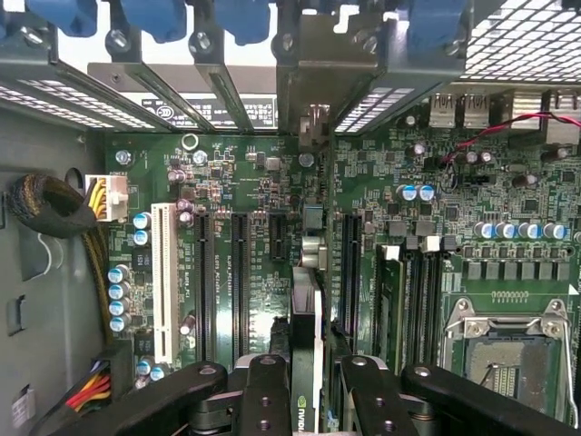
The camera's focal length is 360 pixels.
Prompt: Report the depth value at the spot at (220,400). Tell me briefly.
Response: 90 mm or so.

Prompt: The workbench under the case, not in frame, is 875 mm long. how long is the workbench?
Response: The workbench is 875 mm long.

Prompt: Tell me the distance from the camera to the surrounding motherboard @ (263,182). Tell me briefly.
Response: Maybe 198 mm.

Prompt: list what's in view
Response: A green motherboard, a metal case, expansion and memory slots, a CPU socket, capacitors, bundled cables, an NVIDIA-labelled card and a black gripper.

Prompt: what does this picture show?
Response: It shows the inside of a computer case with a green motherboard, and a black gripper at the bottom edge around a card.

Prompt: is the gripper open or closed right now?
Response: closed around a card

